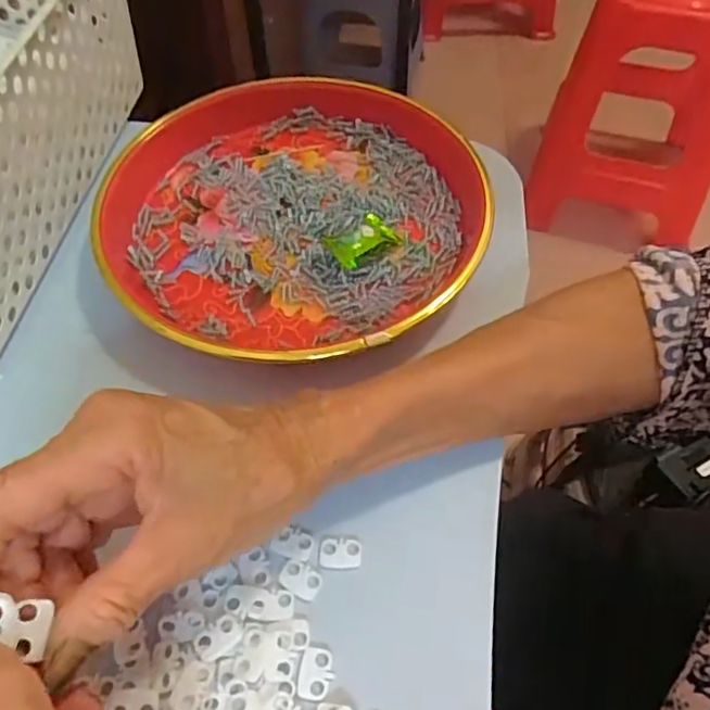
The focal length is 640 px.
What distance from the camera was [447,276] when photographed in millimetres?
355

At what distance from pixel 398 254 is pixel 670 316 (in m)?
0.146

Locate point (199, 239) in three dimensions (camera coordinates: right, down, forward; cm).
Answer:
(-9.2, -6.9, 37.7)

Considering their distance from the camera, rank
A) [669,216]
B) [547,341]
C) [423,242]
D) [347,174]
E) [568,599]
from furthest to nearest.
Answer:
1. [669,216]
2. [568,599]
3. [347,174]
4. [423,242]
5. [547,341]

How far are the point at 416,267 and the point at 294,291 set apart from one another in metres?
0.070

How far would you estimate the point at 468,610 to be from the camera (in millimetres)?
259

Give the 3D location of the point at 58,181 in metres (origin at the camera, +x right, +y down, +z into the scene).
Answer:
(-0.171, -0.099, 0.366)

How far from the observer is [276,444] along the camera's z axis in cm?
22.7

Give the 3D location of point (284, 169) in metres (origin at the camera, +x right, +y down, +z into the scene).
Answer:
(-0.045, -0.118, 0.405)

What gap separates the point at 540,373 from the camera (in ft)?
0.897

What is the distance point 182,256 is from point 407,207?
137mm

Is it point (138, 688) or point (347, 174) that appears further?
point (347, 174)

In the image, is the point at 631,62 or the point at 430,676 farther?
the point at 631,62

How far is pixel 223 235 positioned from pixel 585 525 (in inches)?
13.49

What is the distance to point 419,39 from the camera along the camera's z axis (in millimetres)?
2082

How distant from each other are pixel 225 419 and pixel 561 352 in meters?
0.147

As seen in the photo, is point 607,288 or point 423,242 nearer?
point 607,288

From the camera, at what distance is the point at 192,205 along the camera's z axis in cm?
39.5

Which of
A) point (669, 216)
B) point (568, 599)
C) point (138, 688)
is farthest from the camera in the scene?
point (669, 216)

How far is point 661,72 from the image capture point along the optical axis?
151.0 centimetres

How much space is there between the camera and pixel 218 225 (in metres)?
0.385

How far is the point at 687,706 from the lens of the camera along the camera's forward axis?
32.5cm

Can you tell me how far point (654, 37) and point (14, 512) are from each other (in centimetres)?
130.4
